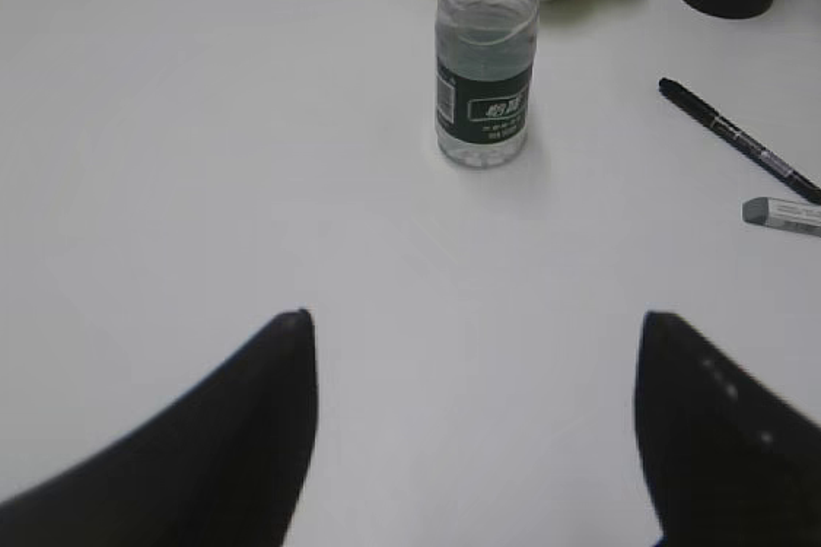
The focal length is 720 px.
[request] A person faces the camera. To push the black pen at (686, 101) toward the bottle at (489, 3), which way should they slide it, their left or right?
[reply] Right
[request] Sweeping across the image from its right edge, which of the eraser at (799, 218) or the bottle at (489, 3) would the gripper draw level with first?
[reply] The eraser
